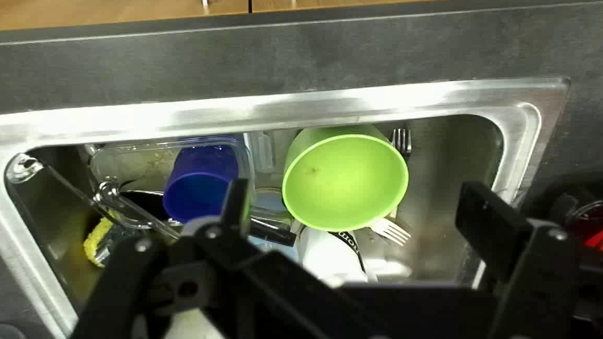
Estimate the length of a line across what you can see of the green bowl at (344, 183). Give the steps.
Real size ~ 14.2 cm
Edge pixels: (282, 182), (407, 175)
Apparent size = sqrt((407 - 282)**2 + (182 - 175)**2) = 125 px
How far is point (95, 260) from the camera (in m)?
0.477
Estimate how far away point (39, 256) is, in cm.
41.2
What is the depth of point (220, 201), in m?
0.431
